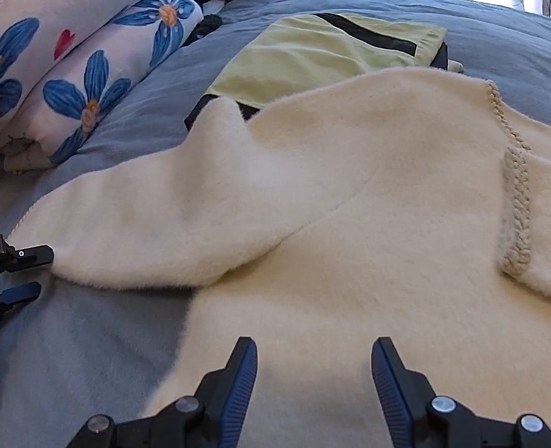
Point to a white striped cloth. white striped cloth not visible
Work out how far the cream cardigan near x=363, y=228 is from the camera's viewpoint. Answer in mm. 191 mm
